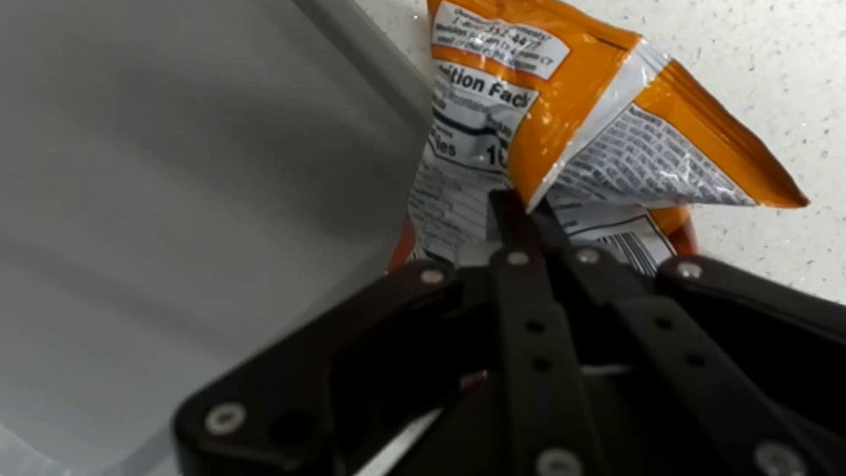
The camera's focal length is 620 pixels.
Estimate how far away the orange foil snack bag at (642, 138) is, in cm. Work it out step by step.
Actual size ≈ 8.6 cm
Edge pixels: (433, 115), (768, 152)
Size in the image = sqrt((768 - 433)^2 + (152 - 115)^2) = 337 px
Distance from the camera = focal length * actual size / size in the image = 620 * 8.6 / 337 = 15.8 cm
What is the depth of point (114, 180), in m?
0.278
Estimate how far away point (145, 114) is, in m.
0.268
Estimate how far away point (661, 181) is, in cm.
15.7
